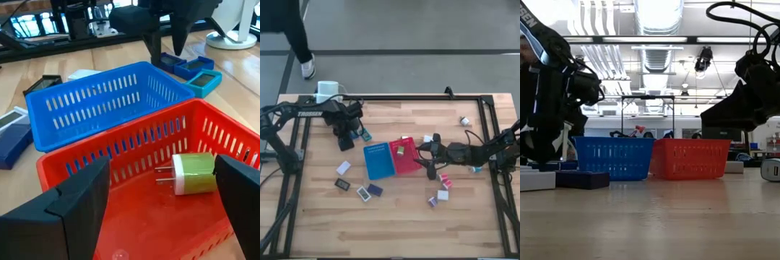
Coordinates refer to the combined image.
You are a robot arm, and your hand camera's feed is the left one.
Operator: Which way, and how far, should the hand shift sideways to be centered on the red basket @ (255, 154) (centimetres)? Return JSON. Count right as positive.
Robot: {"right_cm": 7.4}
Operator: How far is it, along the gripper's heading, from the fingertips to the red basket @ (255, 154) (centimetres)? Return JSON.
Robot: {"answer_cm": 6.8}
